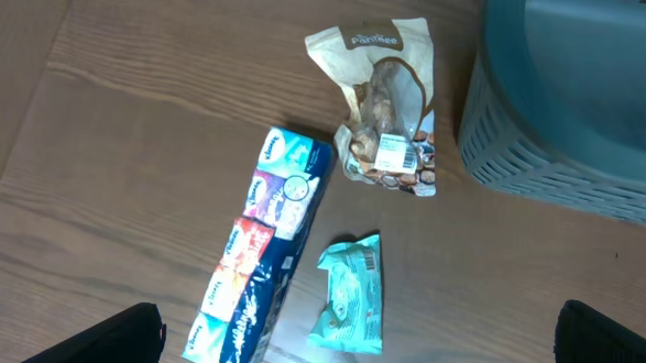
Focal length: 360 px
Which way must you shift to be aligned with the brown bag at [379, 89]: left or right?
I'm going with right.
What's the end-effector-frame vertical offset between the gripper's line and the brown bag?
That's 0.5 cm up, gripper frame.
Does the end effector need a leftward or rightward shift to align with the tissues?
For the tissues, it's left.
What is the forward (approach-axis) distance from the jaw tips to the tissues?
The tissues are 23.2 cm ahead.
